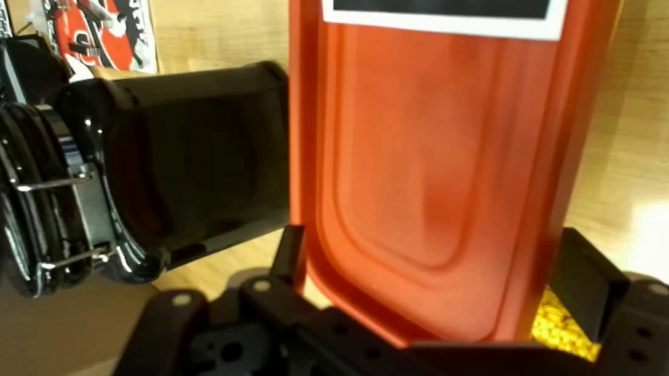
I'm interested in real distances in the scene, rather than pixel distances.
Q1. How far off is point <117, 44> from point <384, 191>?
A1. 41.5 cm

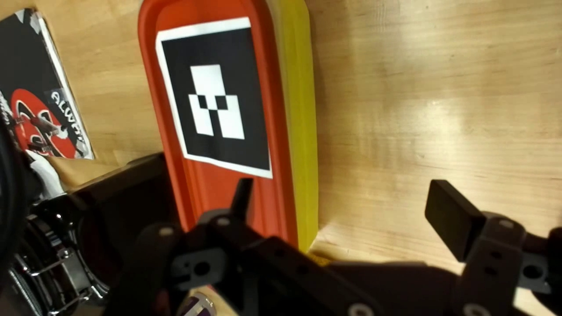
Q2. How far off is point <73, 146> from point <532, 106>?
A2. 57.0 cm

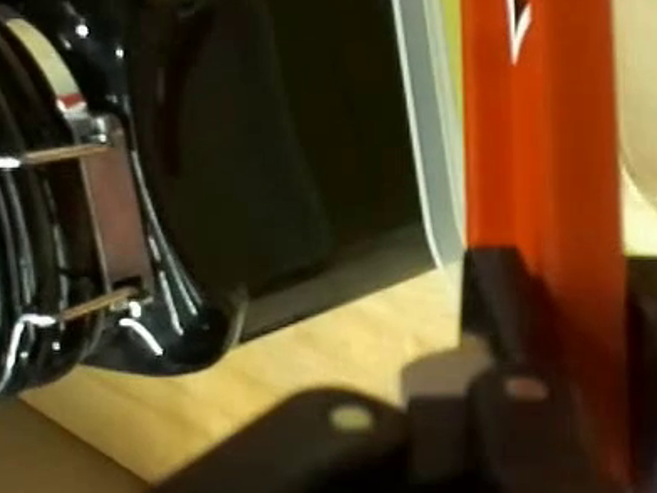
Q3. How far off is point <269, 217> from point <582, 190>?
A3. 18.5 cm

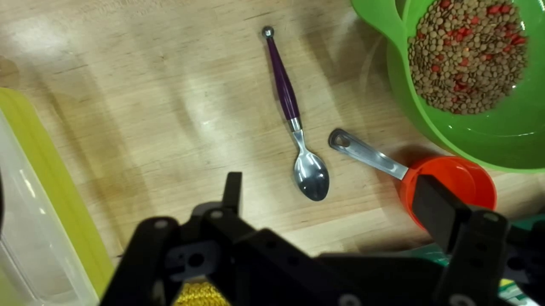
Q4. How far off is point <362, 71> from point <109, 183>?
A4. 26.9 cm

